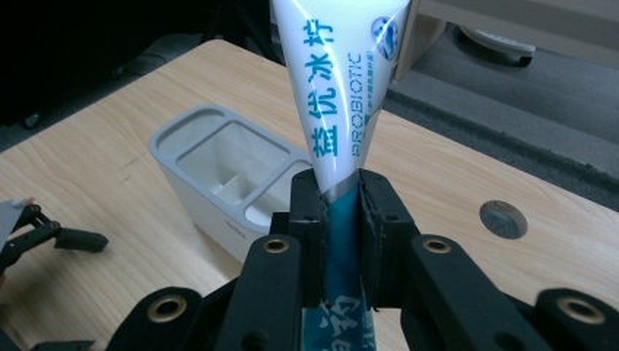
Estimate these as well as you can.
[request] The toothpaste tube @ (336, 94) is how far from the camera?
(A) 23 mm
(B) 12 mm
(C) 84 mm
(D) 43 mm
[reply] C
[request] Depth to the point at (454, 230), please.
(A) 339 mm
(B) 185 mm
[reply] A
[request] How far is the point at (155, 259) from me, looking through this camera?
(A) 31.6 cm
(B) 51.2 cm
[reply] A
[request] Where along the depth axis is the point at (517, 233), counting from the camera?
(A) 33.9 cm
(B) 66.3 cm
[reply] A
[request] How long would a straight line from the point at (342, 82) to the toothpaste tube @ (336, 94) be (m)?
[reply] 0.003 m
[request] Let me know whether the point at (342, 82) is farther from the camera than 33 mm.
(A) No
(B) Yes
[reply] B
